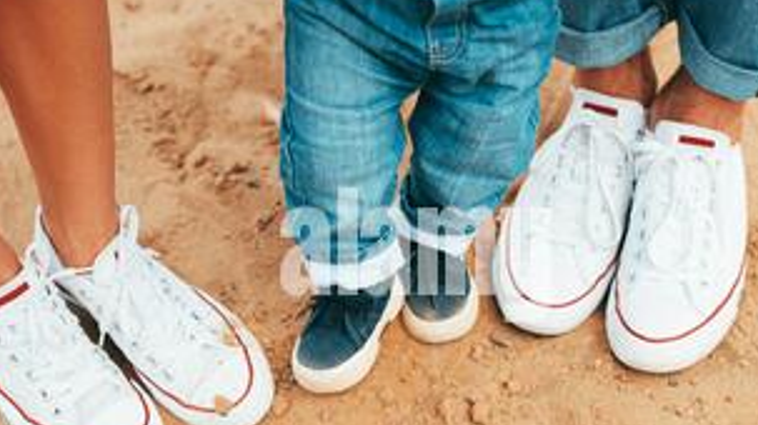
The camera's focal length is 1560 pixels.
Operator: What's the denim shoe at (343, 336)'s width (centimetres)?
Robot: 7.1 cm or so.
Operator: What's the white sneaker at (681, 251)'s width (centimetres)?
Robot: 10.4 cm or so.
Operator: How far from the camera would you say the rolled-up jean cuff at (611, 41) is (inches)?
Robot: Estimated at 53.3 in.
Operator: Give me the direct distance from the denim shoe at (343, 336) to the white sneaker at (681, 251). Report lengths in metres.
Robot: Just about 0.302 m.
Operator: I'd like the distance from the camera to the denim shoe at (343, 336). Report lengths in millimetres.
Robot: Roughly 1328 mm.
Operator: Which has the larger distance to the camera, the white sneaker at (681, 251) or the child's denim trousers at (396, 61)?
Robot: The white sneaker, I'd say.
